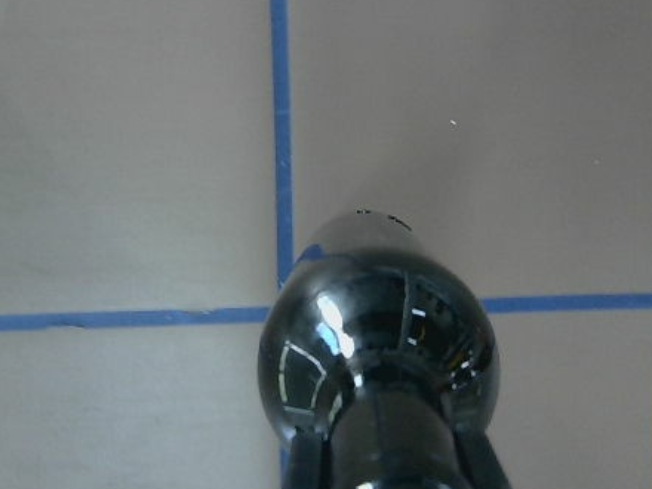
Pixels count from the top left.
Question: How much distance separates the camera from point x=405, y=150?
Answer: ~16.1 in

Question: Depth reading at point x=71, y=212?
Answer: ~16.0 in

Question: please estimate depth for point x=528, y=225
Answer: ~16.4 in

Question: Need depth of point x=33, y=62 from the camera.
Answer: ~15.5 in

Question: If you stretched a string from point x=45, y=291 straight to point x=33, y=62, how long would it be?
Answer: ~5.2 in

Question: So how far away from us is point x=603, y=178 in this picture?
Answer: ~16.3 in

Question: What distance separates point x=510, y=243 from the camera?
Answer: ~16.4 in

